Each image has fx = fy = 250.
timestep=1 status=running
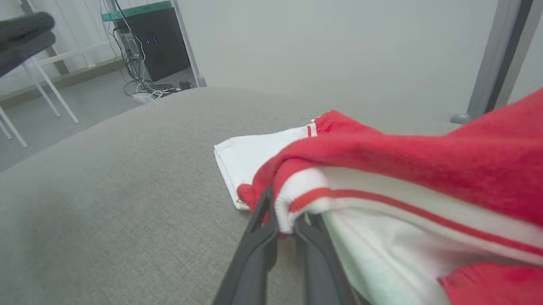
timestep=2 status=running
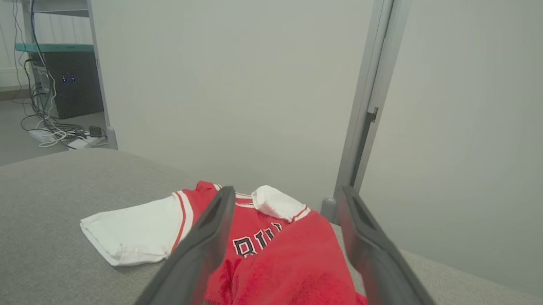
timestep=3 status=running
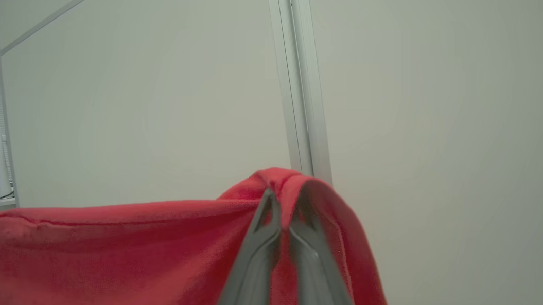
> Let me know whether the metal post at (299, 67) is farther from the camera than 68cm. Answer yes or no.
No
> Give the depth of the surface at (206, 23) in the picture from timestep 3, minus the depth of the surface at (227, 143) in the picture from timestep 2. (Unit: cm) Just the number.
-30.7
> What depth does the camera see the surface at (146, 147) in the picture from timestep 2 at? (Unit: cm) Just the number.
102.6
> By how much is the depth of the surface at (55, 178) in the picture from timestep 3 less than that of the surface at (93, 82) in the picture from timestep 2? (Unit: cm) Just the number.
123.5
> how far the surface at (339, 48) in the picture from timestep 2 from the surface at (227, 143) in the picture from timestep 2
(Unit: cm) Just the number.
43.1
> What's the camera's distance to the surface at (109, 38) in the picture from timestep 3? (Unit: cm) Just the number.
62.0
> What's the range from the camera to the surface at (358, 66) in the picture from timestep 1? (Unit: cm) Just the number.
65.7
